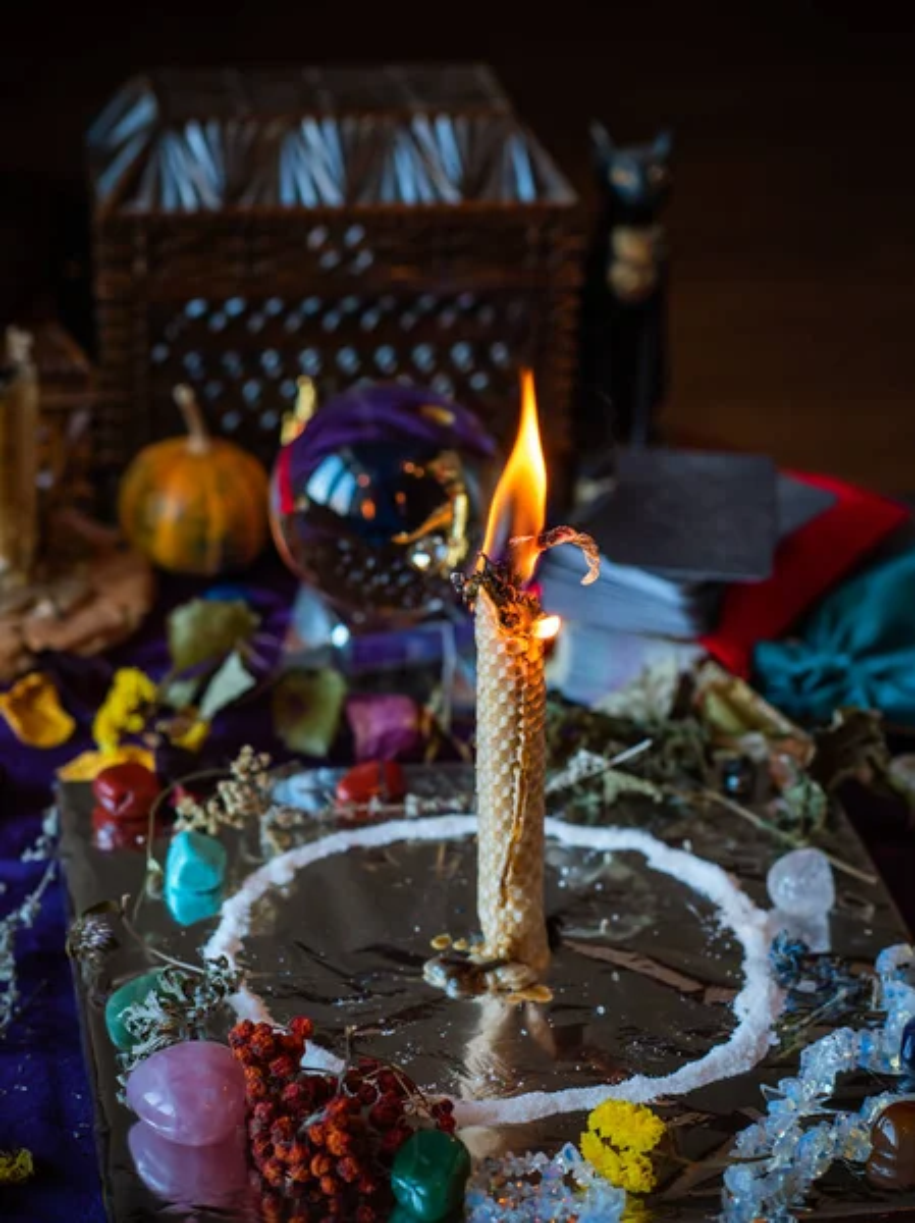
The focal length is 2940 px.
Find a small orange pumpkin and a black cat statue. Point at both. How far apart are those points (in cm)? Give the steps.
Small orange pumpkin: pixel (194, 500), depth: about 113.2 cm
Black cat statue: pixel (624, 302), depth: about 122.1 cm
Offset across the image: about 19.1 cm
Depth offset = 122.1 - 113.2 = 8.9 cm
Straight-line distance = sqrt(offset across the image^2 + depth offset^2) = sqrt(19.1^2 + 8.9^2) = 21.1 cm
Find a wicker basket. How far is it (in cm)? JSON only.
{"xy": [327, 247], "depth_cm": 116.4}
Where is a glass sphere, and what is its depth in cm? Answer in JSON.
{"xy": [384, 502], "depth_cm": 102.2}
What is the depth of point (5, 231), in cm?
124.1
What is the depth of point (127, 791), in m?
0.938
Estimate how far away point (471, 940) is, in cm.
88.5
